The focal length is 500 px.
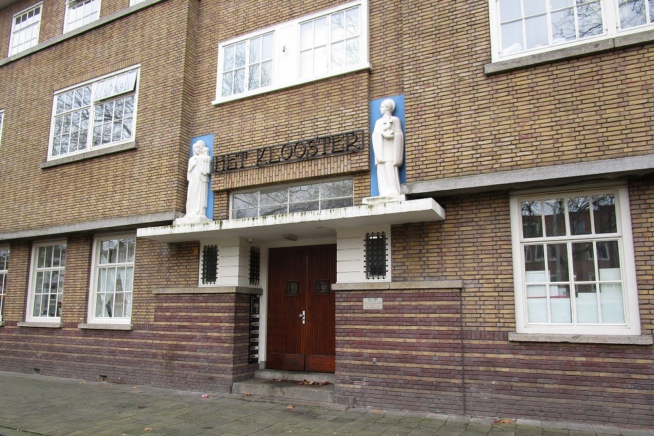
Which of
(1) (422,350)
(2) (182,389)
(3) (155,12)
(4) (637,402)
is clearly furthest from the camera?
(3) (155,12)

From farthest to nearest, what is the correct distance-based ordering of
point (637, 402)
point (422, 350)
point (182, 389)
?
point (182, 389)
point (422, 350)
point (637, 402)

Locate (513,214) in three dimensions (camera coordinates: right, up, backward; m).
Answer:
(2.78, 0.05, -7.46)

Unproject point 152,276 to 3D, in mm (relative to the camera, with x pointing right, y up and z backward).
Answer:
(-3677, -1223, -10547)

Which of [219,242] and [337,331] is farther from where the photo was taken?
[219,242]

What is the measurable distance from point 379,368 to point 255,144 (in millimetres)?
4889

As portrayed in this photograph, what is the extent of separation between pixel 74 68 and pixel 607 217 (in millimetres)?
12519

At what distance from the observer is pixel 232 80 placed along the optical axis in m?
10.7

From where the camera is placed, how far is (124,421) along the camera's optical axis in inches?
290

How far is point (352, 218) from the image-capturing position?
7.80 metres

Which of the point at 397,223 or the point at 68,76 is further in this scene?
the point at 68,76

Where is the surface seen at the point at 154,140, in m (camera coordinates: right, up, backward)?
(-3.76, 1.68, -10.95)

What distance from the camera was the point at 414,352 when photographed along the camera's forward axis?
7668mm

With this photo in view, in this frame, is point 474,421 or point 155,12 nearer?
point 474,421

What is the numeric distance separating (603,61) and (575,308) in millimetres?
3514

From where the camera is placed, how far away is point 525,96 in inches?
297

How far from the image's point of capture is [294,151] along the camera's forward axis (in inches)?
368

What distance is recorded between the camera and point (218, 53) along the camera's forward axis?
10914 mm

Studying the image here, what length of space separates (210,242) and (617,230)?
23.1ft

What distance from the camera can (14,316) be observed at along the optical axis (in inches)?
496

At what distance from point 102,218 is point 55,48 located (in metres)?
5.47

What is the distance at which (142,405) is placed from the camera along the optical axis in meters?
8.44

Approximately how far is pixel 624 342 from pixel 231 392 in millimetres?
6435
